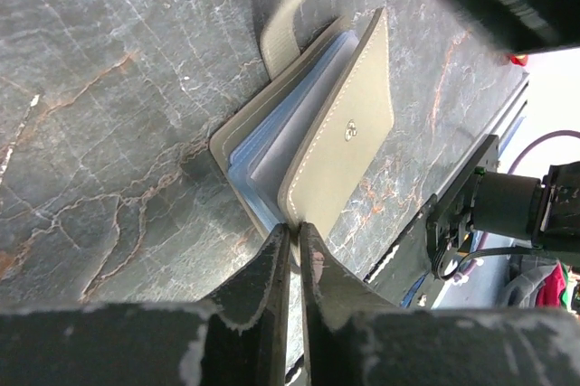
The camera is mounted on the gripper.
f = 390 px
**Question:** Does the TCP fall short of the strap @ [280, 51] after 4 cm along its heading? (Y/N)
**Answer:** Y.

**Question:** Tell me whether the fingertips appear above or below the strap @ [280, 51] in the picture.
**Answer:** Below.

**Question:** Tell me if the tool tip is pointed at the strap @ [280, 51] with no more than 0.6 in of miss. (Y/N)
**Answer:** N.

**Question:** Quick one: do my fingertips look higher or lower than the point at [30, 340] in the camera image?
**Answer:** Higher.

